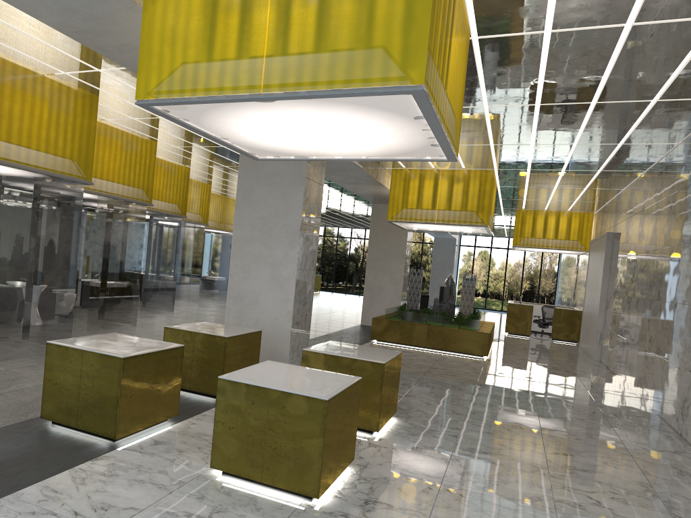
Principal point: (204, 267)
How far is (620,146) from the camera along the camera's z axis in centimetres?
1353

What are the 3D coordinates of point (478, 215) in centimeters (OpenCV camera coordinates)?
(850, -163, 1796)

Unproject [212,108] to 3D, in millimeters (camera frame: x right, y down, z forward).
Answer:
(88, -1771, 6392)

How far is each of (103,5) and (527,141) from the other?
37.0ft

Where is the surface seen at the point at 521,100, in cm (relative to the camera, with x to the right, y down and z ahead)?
(590, -311, 1072)

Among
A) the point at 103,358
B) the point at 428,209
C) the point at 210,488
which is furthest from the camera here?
the point at 428,209

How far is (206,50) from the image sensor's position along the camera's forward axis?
6025 millimetres

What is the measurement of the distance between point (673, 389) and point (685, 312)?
1.55m

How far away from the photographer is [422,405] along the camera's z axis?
11095 millimetres

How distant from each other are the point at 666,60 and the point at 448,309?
13.0 metres

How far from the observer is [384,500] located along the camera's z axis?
20.9ft

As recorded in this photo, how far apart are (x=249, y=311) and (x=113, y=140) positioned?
22.1 feet

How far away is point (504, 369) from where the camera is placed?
16474 mm

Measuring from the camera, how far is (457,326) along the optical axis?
61.7 ft

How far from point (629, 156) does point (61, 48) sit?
1376 cm

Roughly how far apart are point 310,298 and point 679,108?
772 centimetres

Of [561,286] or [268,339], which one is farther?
[561,286]

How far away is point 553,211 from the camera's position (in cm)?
2634

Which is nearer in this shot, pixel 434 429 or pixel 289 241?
pixel 434 429

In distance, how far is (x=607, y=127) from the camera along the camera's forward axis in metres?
11.9

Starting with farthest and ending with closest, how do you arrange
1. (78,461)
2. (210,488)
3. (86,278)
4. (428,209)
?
(86,278) > (428,209) > (78,461) > (210,488)

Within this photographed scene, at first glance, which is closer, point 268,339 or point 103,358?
point 103,358

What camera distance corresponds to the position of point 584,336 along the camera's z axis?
23754mm
